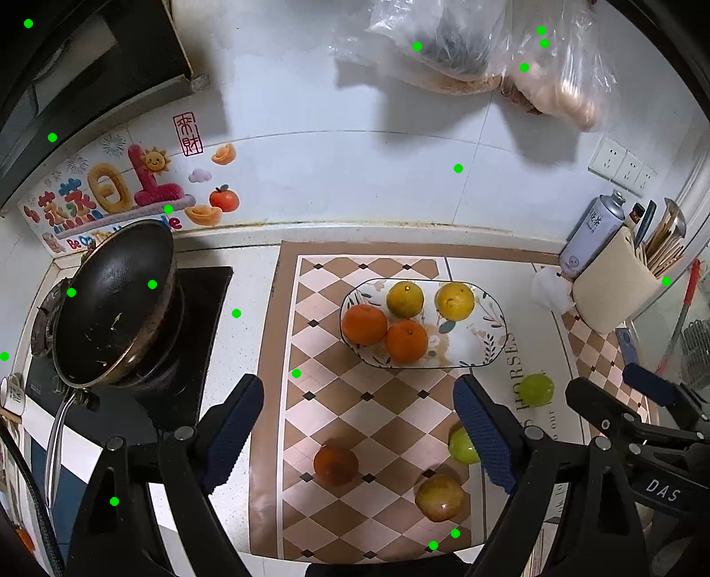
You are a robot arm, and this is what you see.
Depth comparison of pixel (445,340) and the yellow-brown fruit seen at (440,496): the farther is pixel (445,340).
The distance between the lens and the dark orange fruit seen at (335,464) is 28.1 cm.
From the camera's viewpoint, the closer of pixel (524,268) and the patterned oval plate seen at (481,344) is the patterned oval plate seen at (481,344).
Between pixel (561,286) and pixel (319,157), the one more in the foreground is pixel (319,157).
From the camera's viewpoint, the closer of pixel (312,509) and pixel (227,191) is pixel (312,509).
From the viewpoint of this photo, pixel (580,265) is 47.2 cm away.
